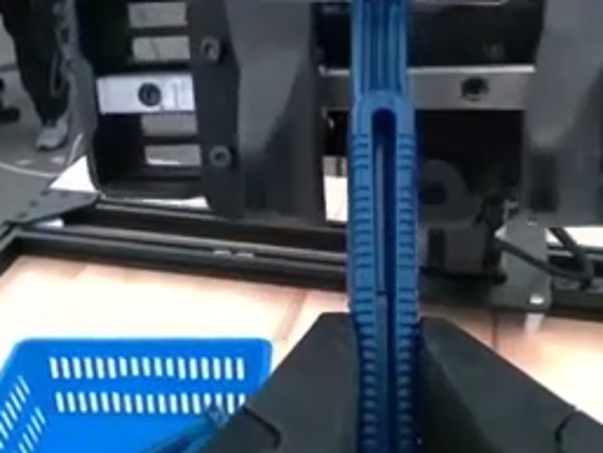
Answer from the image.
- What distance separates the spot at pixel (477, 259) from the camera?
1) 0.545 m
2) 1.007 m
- 1) 0.545 m
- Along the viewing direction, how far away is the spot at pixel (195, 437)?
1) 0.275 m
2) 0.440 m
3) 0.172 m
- 2) 0.440 m
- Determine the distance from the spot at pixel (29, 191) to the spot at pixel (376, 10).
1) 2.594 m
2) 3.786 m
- 1) 2.594 m
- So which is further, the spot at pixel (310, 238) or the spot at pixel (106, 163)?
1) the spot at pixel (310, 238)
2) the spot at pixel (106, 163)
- 1) the spot at pixel (310, 238)
